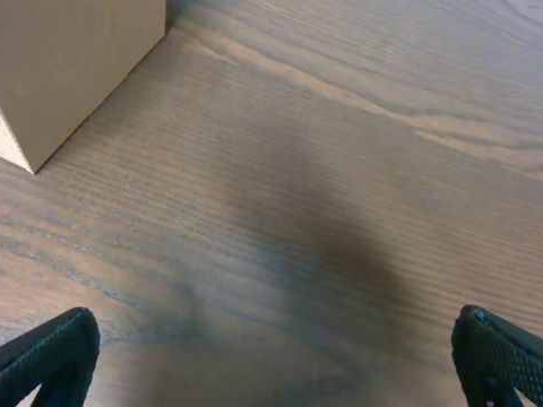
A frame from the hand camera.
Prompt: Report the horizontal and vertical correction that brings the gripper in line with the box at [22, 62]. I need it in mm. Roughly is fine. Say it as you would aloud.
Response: ninety-eight millimetres left, sixty-two millimetres up

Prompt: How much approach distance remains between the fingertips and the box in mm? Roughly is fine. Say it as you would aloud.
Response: seventy-nine millimetres

